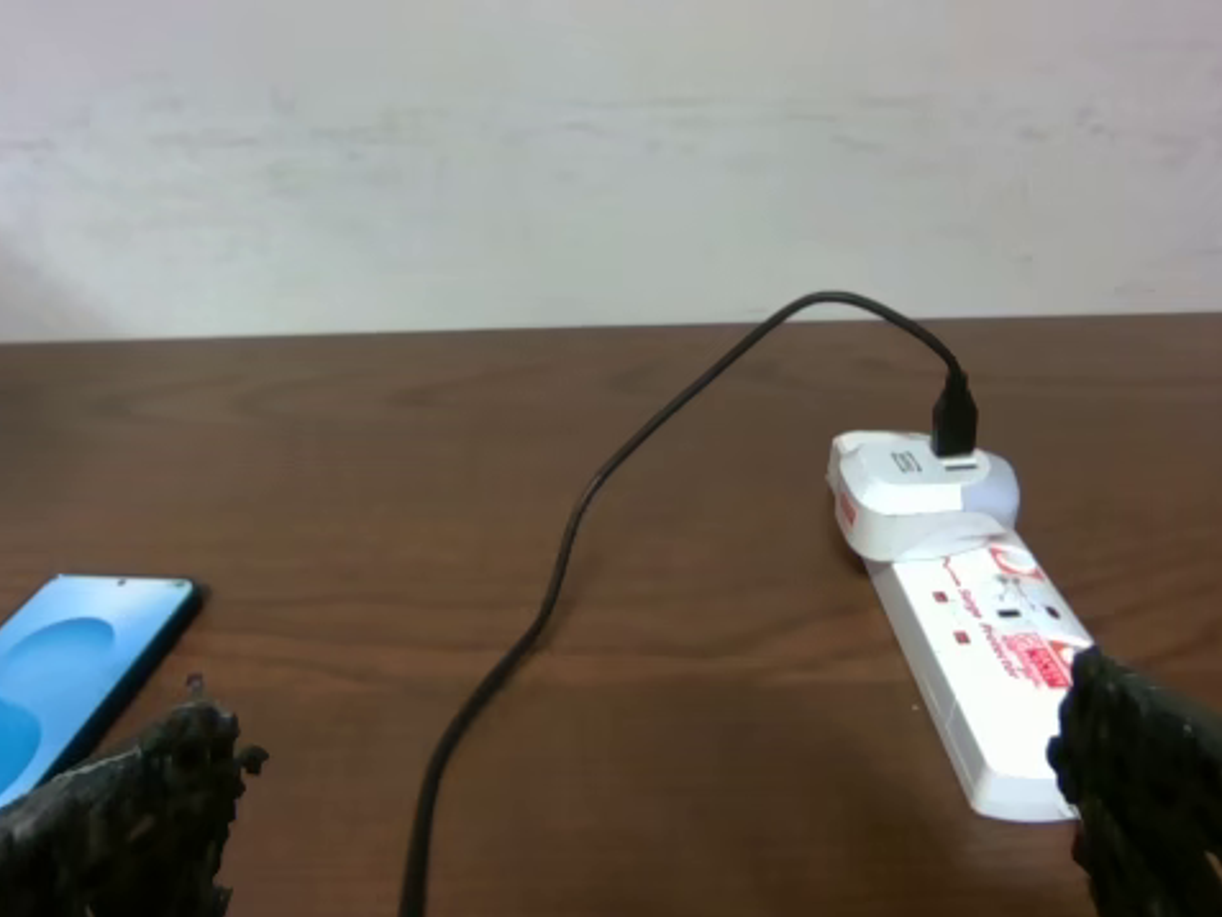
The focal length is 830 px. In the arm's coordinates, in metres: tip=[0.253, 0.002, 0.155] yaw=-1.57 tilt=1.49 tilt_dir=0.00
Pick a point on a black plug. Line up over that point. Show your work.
Black plug: pixel (956, 405)
Where the gripper would land: below the image
Error right in the image ≈ 0.133 m
Error up in the image ≈ 0.233 m
Image right, in the arm's axes = (cos(yaw), sin(yaw)) = (cos(-1.57), sin(-1.57)) = (0.001, -1.000)
Image up, in the arm's axes = (-sin(yaw), cos(yaw)) = (1.000, 0.001)
Move = error right × image right + error up × image up = 0.133 × (0.001, -1.000) + 0.233 × (1.000, 0.001) = (0.233, -0.133) m
Goal = tip + move = (0.253, 0.002) + (0.233, -0.133) = (0.486, -0.131) m
Distance to move = √(0.233² + (-0.133)²) = 0.268 m
Lined up before the move (within 0.02 m)? 0.268 ≥ 0.02, so no
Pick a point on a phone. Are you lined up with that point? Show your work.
Phone: pixel (16, 715)
Where the gripper would land: below the image
Error right in the image ≈ -0.222 m
Error up in the image ≈ 0.148 m
Image right, in the arm's axes = (cos(yaw), sin(yaw)) = (cos(-1.57), sin(-1.57)) = (0.001, -1.000)
Image up, in the arm's axes = (-sin(yaw), cos(yaw)) = (1.000, 0.001)
Move = error right × image right + error up × image up = -0.222 × (0.001, -1.000) + 0.148 × (1.000, 0.001) = (0.148, 0.222) m
Goal = tip + move = (0.253, 0.002) + (0.148, 0.222) = (0.401, 0.224) m
Distance to move = √(0.148² + 0.222²) = 0.267 m
Lined up (within 0.02 m)? 0.267 ≥ 0.02, so no
